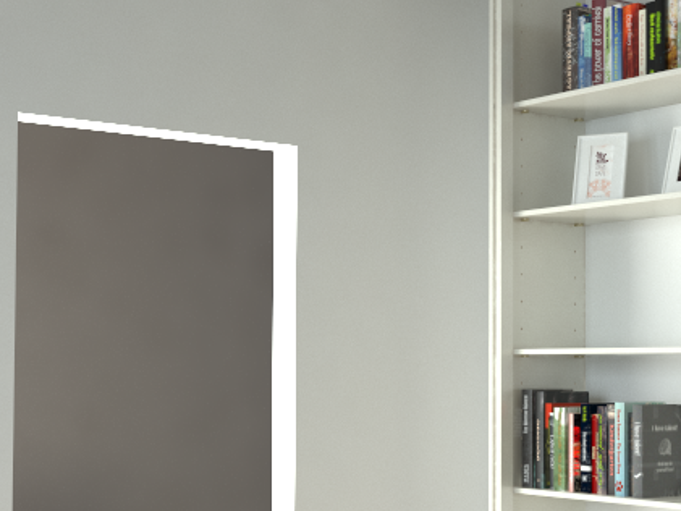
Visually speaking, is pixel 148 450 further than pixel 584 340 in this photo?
Yes

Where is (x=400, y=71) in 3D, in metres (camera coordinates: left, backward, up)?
(-0.19, -4.60, 0.58)

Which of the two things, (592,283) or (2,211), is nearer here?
(2,211)

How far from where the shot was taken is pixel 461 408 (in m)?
4.67

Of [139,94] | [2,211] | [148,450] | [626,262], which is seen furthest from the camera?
[148,450]

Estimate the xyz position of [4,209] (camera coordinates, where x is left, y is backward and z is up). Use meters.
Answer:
(0.88, -3.75, 0.12)

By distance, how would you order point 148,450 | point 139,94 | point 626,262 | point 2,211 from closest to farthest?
point 2,211 → point 139,94 → point 626,262 → point 148,450

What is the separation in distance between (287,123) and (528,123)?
0.73m

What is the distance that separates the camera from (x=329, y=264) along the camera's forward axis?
173 inches

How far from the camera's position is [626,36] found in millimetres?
4128

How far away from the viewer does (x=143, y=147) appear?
5.87 meters

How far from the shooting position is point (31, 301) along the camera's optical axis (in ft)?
18.1

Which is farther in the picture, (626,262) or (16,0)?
(626,262)

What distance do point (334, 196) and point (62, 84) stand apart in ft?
3.09

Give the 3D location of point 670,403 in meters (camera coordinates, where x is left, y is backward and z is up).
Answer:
(-0.96, -4.18, -0.43)

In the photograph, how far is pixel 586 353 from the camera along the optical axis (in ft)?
13.2

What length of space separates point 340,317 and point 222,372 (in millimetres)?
1740

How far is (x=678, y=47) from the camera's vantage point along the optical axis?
3975mm

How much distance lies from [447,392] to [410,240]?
51 cm

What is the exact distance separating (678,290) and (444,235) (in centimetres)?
83

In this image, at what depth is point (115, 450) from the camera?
225 inches

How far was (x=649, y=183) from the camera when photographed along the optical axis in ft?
14.1

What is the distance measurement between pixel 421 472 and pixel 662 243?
3.44 ft
